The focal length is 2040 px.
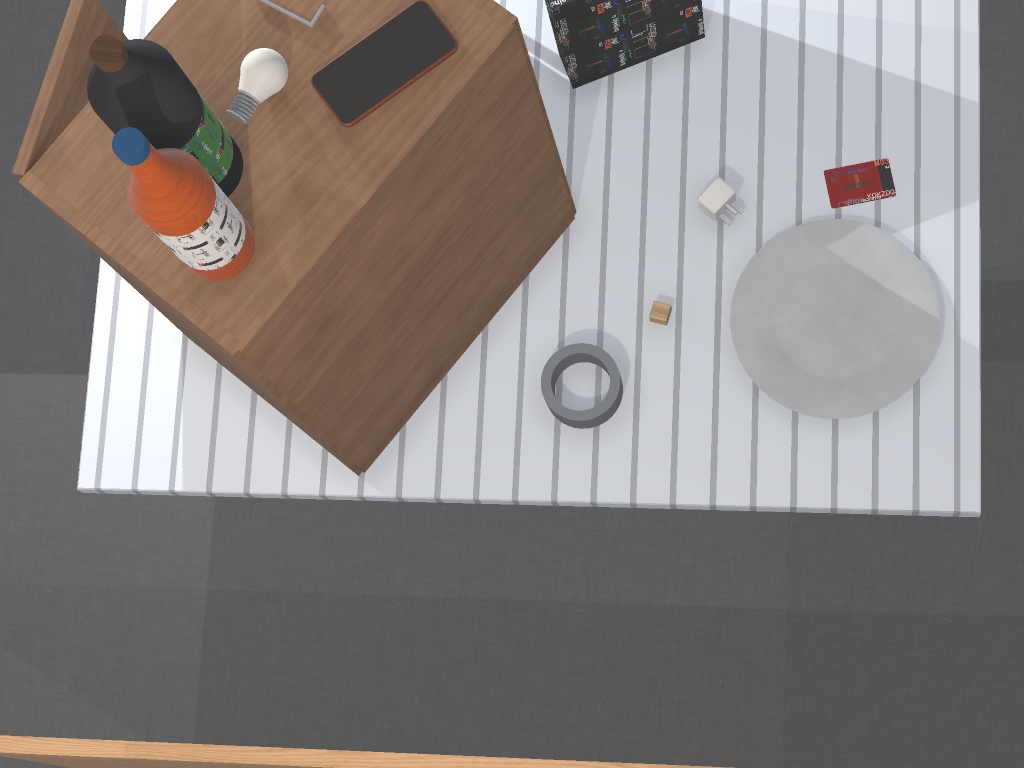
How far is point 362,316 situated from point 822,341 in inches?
26.16

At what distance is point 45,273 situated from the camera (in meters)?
3.79

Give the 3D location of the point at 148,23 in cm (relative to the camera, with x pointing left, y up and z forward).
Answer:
(51.0, 50.6, 286.1)

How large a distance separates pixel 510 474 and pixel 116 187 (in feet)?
2.43

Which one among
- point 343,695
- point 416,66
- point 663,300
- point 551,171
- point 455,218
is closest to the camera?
point 416,66

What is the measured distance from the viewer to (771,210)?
2681 millimetres

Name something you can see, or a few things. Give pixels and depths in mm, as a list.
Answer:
- block (660, 313): 2643 mm
- bottle (185, 207): 1888 mm

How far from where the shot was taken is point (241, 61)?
2131mm

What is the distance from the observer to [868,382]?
8.535 feet

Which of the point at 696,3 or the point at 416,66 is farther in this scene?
the point at 696,3

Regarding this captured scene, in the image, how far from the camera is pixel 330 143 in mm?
2097

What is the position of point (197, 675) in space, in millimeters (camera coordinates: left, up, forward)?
(551, -510, 3569)

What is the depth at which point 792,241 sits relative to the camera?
2.65 m

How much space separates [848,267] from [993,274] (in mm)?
998

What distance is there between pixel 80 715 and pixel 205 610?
284mm

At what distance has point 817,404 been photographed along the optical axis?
2599 mm

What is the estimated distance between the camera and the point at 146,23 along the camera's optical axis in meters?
2.86

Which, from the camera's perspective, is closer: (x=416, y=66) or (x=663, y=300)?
(x=416, y=66)
